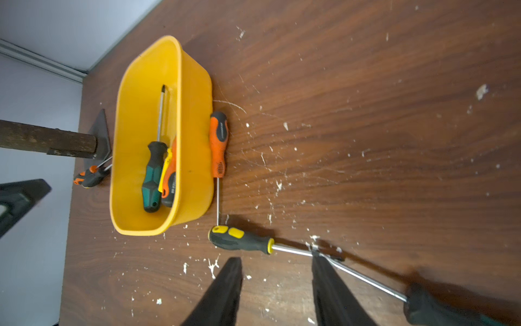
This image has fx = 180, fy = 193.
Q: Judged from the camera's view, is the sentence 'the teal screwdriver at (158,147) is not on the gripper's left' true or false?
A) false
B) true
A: A)
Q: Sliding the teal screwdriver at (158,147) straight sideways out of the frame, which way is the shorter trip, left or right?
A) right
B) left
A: B)
